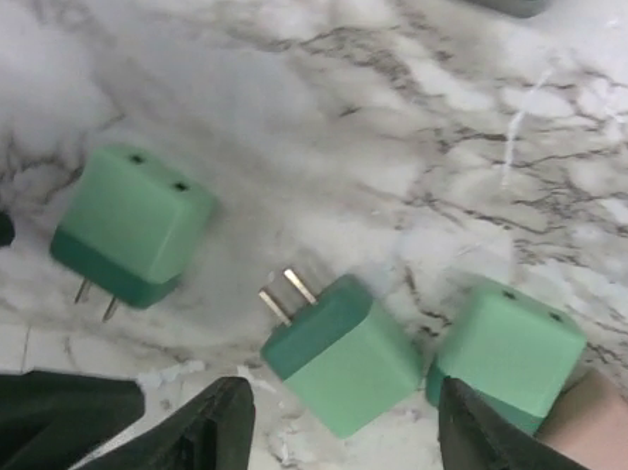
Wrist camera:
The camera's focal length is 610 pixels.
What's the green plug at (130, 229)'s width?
0.042 metres.
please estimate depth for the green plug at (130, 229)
0.207 metres.
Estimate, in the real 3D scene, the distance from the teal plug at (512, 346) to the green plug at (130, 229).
0.135 metres.
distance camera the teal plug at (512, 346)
0.204 metres.
